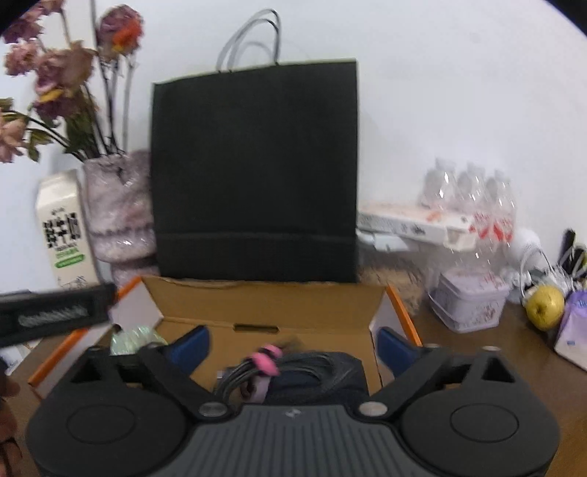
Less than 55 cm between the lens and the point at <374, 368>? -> Yes
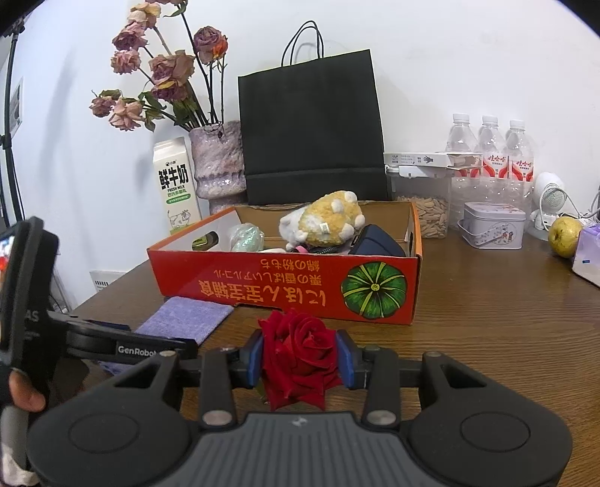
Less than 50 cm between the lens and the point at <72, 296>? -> No
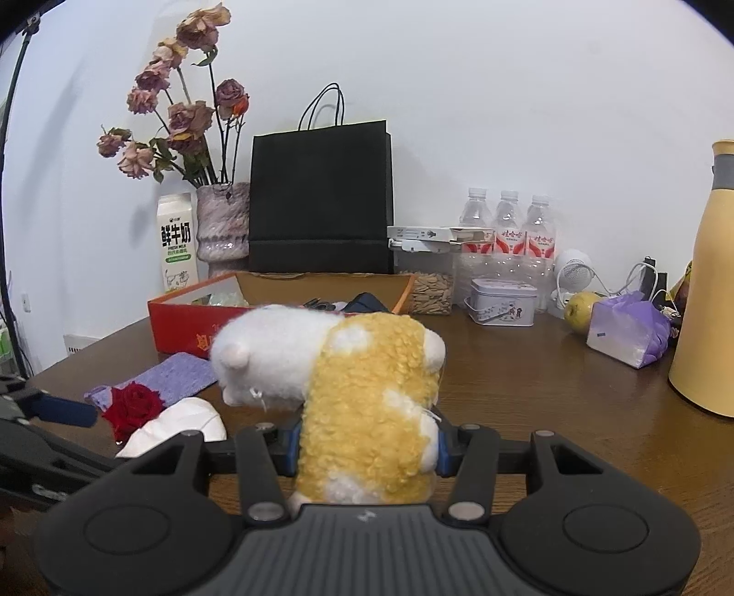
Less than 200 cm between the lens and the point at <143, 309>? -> Yes
